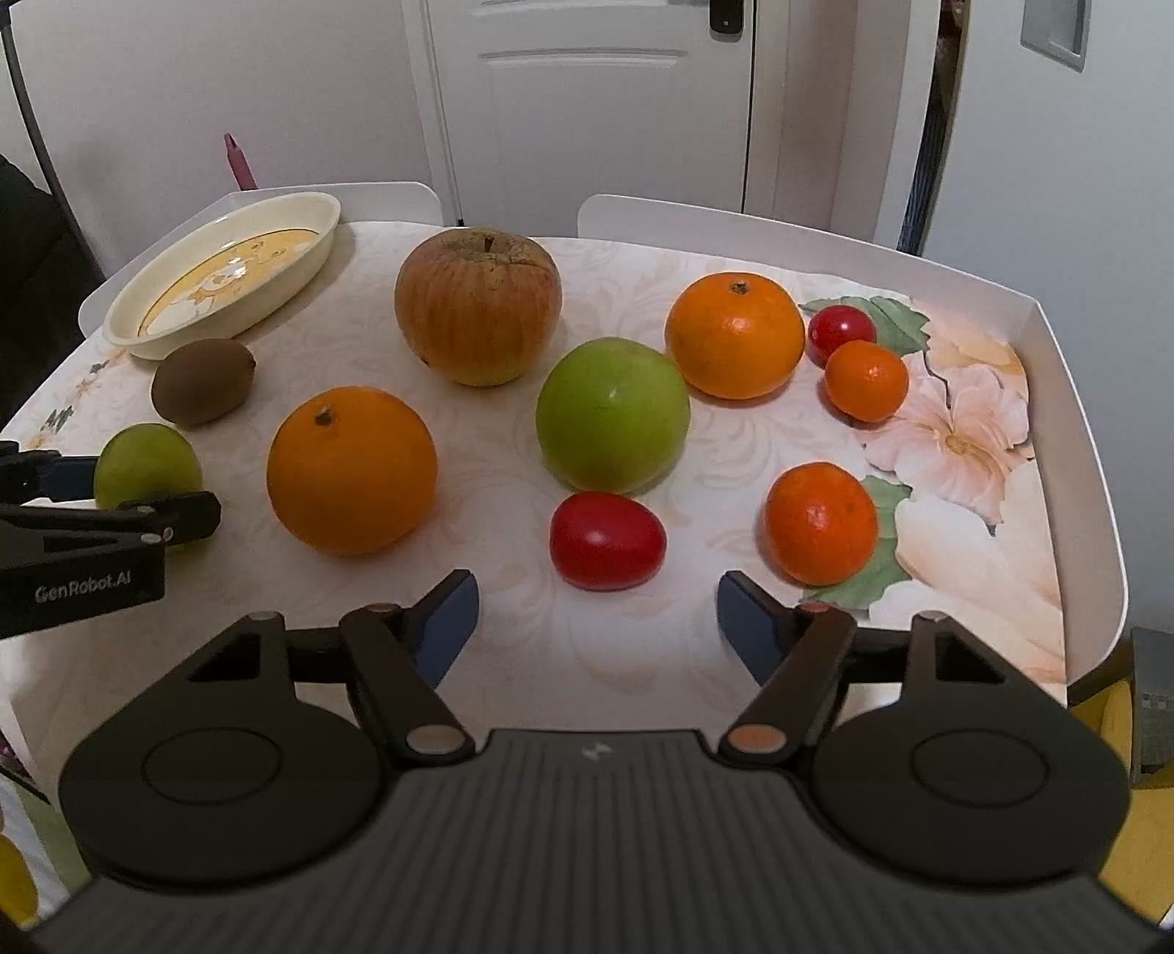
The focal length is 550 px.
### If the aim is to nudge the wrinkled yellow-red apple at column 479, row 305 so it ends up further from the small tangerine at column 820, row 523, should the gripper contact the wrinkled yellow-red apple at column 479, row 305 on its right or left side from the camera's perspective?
Right.

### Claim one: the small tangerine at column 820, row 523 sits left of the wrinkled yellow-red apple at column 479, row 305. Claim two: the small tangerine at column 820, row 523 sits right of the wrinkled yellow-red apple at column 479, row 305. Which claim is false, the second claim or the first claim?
The first claim.

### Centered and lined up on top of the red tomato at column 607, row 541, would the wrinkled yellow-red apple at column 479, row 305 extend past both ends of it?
Yes.

